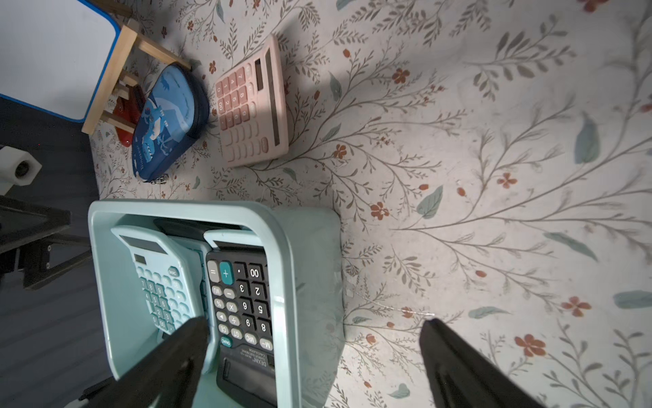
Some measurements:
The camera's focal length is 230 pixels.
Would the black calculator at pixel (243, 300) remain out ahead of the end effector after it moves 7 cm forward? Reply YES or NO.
YES

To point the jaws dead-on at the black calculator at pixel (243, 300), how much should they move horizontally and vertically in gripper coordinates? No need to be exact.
8 cm left; 10 cm down

